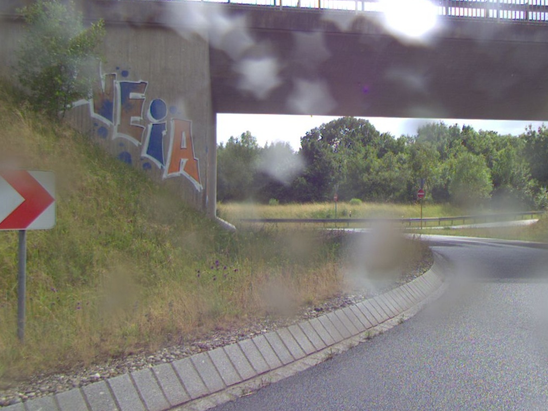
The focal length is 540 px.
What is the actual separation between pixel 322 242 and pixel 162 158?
4.85 m

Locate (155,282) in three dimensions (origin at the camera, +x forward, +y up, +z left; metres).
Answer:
(7.97, -1.08, 1.74)

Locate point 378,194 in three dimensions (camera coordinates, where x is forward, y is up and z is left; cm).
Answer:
(6731, 130, -1331)

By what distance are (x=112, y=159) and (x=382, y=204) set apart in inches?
1822

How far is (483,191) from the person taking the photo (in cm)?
6623

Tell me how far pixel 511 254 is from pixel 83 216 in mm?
11017

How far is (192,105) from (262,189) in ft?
215

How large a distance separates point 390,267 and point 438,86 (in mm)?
10859

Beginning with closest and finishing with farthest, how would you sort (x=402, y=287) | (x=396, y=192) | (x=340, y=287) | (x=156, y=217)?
(x=340, y=287), (x=402, y=287), (x=156, y=217), (x=396, y=192)

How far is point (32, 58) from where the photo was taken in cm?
1208

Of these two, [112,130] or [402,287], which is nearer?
[402,287]

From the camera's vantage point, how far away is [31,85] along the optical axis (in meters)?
11.6

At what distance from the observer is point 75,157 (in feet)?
35.9

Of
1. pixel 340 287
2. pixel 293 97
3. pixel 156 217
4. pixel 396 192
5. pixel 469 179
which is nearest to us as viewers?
pixel 340 287

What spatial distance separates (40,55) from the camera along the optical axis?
38.1 ft

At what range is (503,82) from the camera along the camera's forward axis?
17.4m

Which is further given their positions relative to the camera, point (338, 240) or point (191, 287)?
point (338, 240)

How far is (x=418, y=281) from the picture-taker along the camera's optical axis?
8489mm

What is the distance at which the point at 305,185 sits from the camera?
2955 inches

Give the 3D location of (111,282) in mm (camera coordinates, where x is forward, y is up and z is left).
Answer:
(7482, -1013, 2218)

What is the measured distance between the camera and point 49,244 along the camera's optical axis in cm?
792

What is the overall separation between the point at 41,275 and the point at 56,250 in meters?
0.77

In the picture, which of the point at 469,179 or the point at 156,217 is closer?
the point at 156,217
